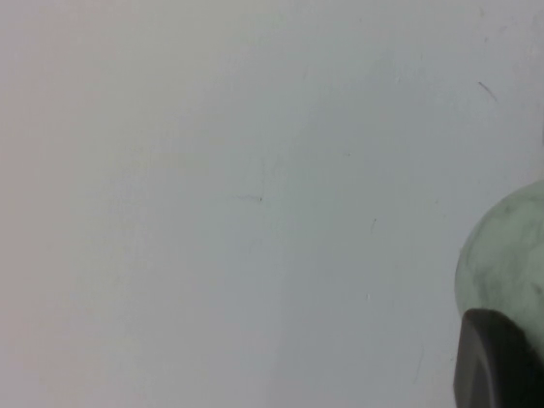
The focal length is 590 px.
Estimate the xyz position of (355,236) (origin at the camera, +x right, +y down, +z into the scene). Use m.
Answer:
(0.076, 0.030, 0.534)

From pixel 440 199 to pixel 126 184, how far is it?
289 mm

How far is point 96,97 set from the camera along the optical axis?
0.466 m

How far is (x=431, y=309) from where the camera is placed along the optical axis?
560 millimetres

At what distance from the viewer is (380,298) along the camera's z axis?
544mm

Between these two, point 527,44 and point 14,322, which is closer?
point 14,322

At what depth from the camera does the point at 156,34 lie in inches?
18.68

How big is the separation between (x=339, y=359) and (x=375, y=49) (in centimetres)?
28.3

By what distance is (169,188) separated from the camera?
1.594ft

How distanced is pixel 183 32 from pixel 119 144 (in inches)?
4.11

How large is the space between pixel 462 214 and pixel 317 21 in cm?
22.7

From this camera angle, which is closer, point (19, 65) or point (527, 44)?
point (19, 65)

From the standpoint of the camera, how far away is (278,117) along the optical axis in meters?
0.506

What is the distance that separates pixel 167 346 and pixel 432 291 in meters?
0.250

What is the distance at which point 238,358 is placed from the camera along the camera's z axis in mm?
512

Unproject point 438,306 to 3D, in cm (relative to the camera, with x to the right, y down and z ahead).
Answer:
(15.9, 9.9, 56.2)

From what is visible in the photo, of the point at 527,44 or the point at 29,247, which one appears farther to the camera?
the point at 527,44

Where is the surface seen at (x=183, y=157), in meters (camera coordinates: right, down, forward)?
(-0.073, -0.039, 0.487)

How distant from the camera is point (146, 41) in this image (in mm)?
473

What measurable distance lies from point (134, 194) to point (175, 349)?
0.440 feet

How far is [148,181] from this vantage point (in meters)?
0.481
